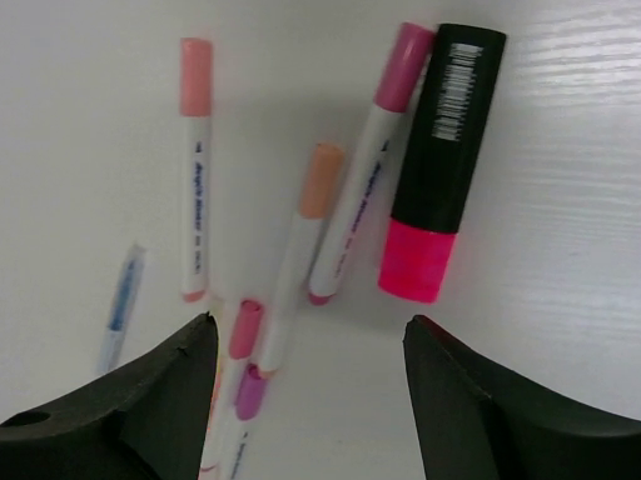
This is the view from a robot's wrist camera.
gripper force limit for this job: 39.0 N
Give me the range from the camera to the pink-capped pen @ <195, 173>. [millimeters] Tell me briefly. 225mm.
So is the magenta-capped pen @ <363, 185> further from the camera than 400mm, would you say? no
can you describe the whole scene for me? several slim white markers with caps in pinks, orange and purple are scattered on a pale, shiny surface. a thicker black and bright pink item with a barcode lies beside them, and a thin blue and clear pen-like item is off to the left. two dark gripper jaws poke in from the bottom corners.
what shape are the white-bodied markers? long, thin cylinders
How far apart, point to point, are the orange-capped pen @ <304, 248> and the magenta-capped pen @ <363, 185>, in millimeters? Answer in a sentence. That's roughly 42mm.
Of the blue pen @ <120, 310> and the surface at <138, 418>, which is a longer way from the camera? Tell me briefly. The blue pen @ <120, 310>, I'd say.
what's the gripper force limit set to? 39.0 N
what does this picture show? a gripper's two dark jaws over a pale surface with several capped markers and a chunky black and pink item lying on it.
